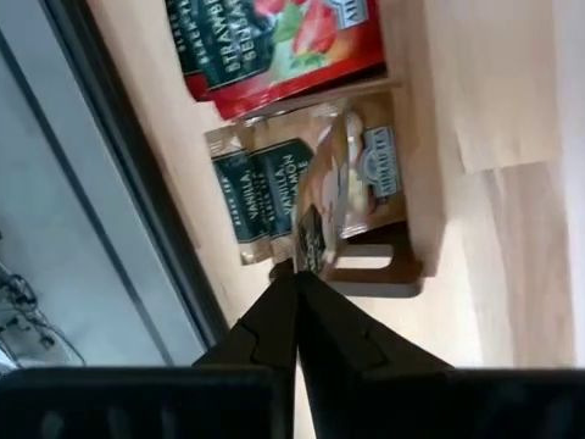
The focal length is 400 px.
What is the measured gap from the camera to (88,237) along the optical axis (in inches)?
66.03

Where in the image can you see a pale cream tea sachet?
(347,183)

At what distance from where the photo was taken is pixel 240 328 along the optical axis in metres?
0.072

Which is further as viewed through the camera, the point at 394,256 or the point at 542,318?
the point at 542,318

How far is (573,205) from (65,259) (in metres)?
2.083

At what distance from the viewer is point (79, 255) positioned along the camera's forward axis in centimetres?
177.3

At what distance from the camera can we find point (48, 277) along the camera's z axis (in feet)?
6.554

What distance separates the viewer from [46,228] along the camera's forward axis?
70.09 inches

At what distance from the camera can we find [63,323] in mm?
2161

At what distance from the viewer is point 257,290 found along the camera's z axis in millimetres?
269

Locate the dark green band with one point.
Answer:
(306,238)

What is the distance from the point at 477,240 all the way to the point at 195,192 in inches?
6.40

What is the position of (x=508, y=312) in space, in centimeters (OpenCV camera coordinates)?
(10.6, 4.6, 20.1)

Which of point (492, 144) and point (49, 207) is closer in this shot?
point (492, 144)

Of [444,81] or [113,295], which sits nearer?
[444,81]

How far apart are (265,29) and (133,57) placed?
129 millimetres

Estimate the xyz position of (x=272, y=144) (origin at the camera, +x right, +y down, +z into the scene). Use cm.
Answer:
(-0.8, -3.0, 15.7)

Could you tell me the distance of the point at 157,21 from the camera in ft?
0.674

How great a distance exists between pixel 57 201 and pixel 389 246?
71.69 inches
